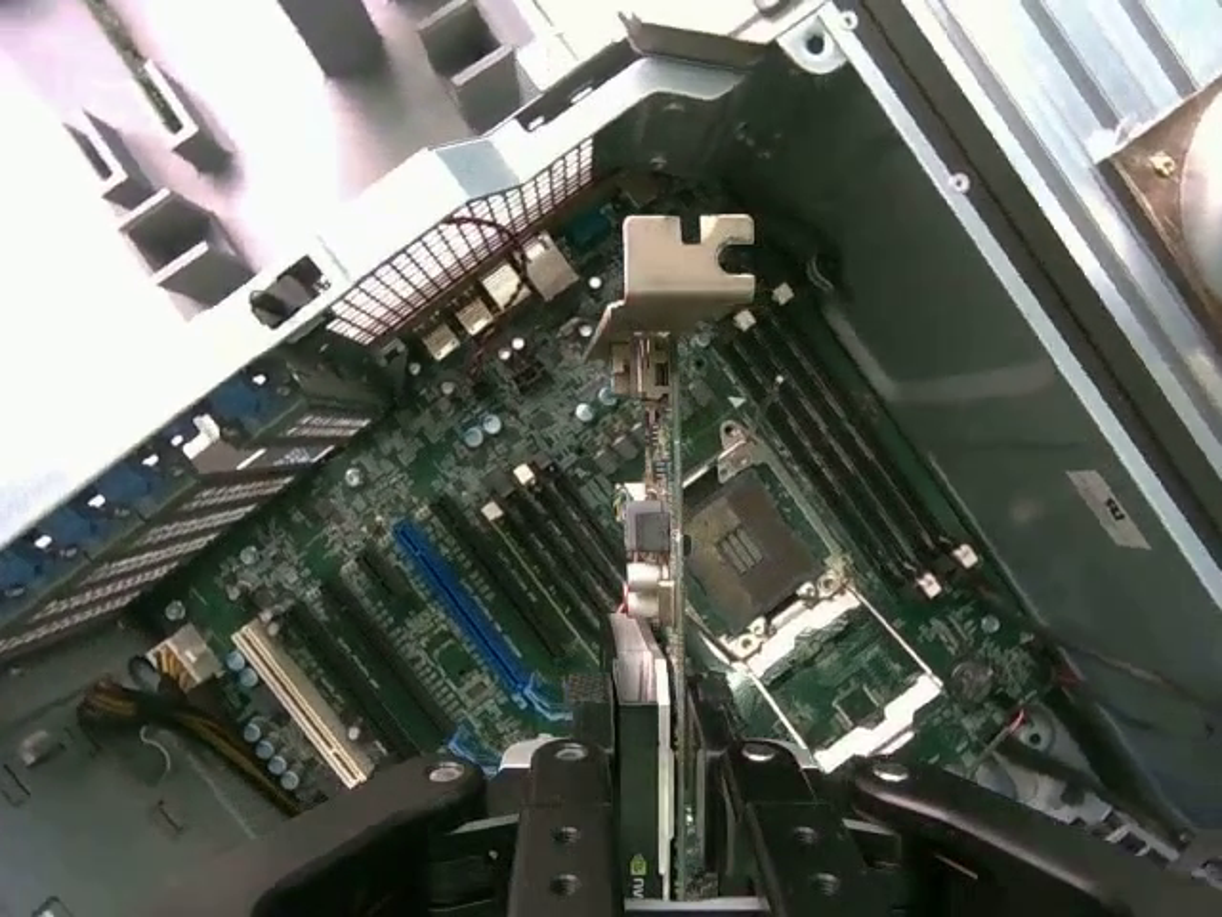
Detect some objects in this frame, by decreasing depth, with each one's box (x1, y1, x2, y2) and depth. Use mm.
1. green computer motherboard: [155, 189, 1048, 802]; 339 mm
2. metal computer case: [74, 4, 1222, 820]; 221 mm

